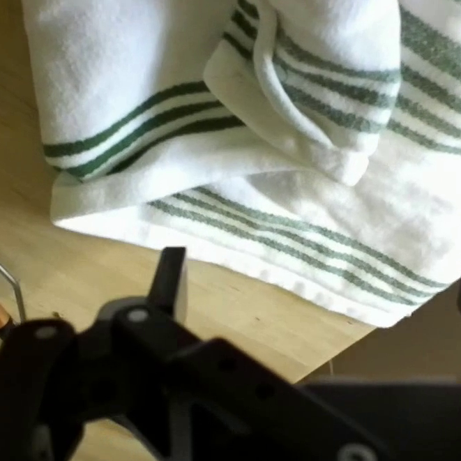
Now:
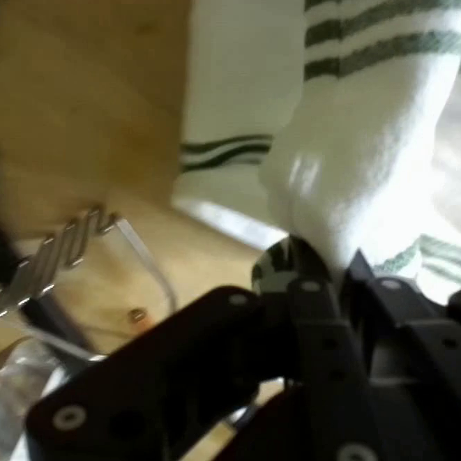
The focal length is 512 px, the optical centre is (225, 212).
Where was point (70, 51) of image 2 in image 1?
out of view
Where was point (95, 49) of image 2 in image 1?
out of view
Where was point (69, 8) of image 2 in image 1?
out of view
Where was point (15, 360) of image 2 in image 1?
out of view
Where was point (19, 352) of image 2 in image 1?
out of view
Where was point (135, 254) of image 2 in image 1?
out of view
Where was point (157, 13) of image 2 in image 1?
out of view
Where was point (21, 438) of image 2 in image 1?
on the gripper
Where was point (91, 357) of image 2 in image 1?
out of view
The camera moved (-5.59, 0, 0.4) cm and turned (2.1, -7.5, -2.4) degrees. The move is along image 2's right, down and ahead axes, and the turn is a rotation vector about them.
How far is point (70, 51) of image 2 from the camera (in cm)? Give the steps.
In image 1: out of view, so can't triangulate
Depth by eye ≈ 25.7 cm
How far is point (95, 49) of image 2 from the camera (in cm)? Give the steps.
In image 1: out of view, so can't triangulate
Depth by eye ≈ 25.4 cm
